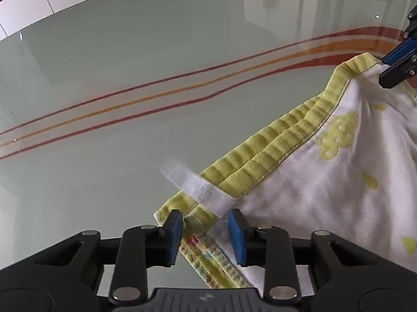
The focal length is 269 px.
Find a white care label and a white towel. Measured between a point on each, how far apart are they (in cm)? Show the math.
White care label: at (196, 188), depth ~ 17.9 cm
White towel: at (363, 184), depth ~ 16.3 cm
Difference in the image plane ~ 11.6 cm
Depth difference = 17.9 - 16.3 = 1.6 cm
Straight-line distance = sqrt(difference in the image plane**2 + depth difference**2) = sqrt(11.6**2 + 1.6**2) = 11.7 cm
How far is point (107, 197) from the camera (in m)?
0.21
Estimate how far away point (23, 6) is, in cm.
121.3
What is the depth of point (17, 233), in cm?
19.4
